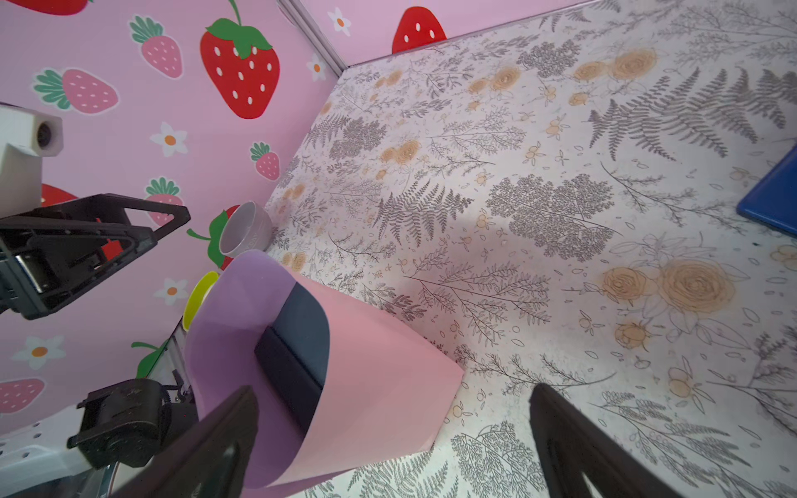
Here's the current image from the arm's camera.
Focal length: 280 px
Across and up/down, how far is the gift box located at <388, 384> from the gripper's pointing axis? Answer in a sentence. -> The in-plane displacement from the gripper axis to the gift box located at <388, 384> amounts to 0.2 cm to the left and 6.2 cm down.
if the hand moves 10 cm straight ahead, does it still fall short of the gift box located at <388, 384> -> No.
